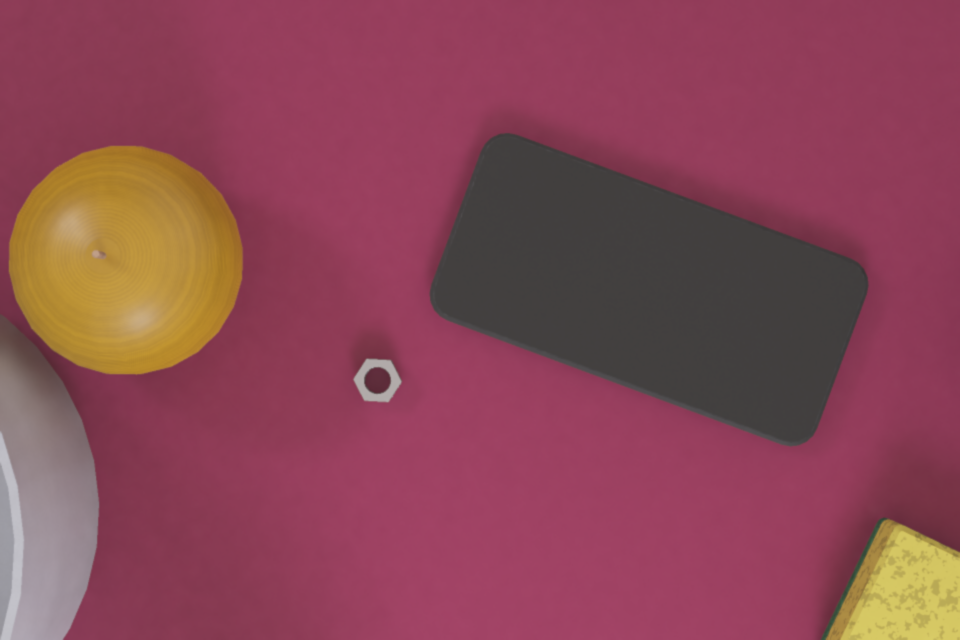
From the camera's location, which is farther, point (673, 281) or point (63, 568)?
point (673, 281)

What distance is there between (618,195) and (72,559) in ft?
0.809

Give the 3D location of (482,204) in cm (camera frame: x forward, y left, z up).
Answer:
(63.5, -0.1, 4.5)

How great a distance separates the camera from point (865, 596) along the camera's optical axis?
2.015 feet

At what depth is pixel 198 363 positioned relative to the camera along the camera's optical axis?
2.111 feet

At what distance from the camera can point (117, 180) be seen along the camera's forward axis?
22.59 inches

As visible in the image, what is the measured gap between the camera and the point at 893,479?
0.642 meters

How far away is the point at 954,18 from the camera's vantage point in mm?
643

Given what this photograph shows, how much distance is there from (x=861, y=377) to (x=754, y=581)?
3.55 inches

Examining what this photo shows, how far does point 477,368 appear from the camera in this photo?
0.643m

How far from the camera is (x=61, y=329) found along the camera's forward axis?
57.7cm

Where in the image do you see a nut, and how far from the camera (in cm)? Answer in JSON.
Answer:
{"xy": [369, 393], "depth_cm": 63.5}

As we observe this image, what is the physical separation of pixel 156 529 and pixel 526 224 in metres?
0.188

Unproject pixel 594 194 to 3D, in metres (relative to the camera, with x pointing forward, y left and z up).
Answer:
(0.635, -0.044, 0.049)

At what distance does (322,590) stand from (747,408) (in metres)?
0.180

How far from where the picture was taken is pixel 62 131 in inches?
25.38

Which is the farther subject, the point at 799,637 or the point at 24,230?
the point at 799,637
